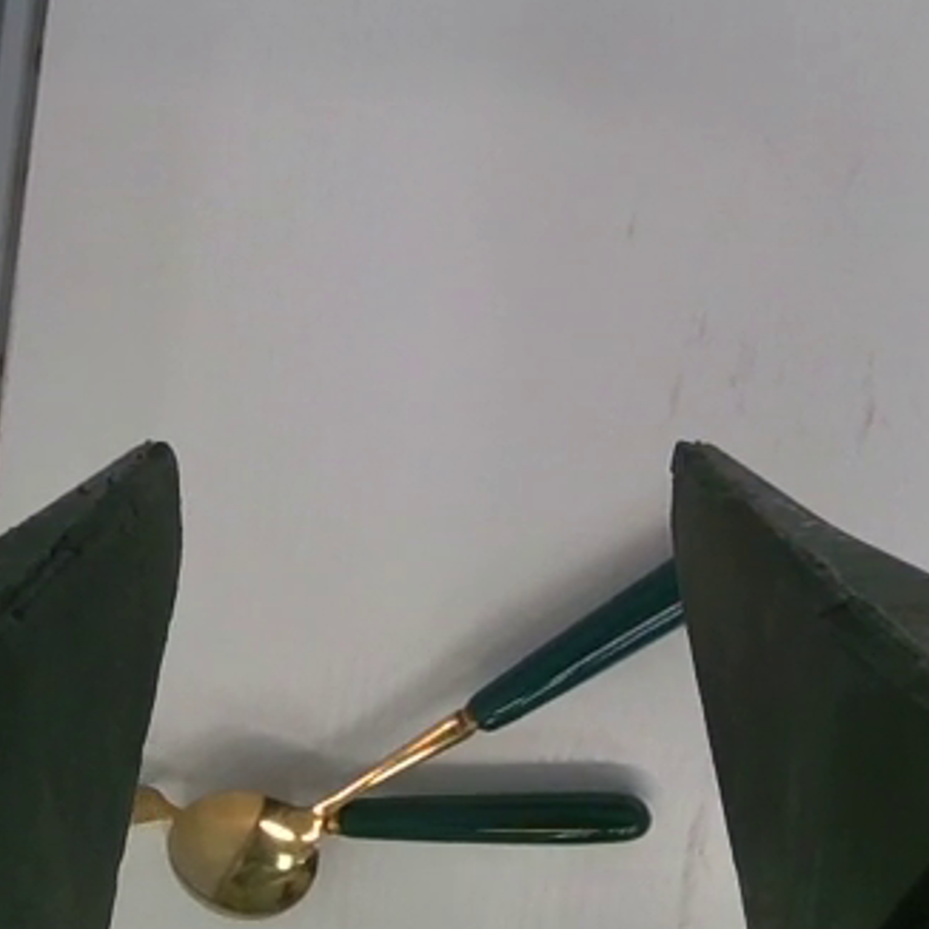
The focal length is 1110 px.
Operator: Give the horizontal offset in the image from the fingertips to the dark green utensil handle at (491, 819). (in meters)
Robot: Should be 0.017 m to the right.
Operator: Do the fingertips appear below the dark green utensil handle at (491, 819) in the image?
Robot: No.
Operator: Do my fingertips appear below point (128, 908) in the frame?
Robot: No.
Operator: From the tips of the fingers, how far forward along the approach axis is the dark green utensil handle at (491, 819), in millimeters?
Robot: 10 mm ahead.
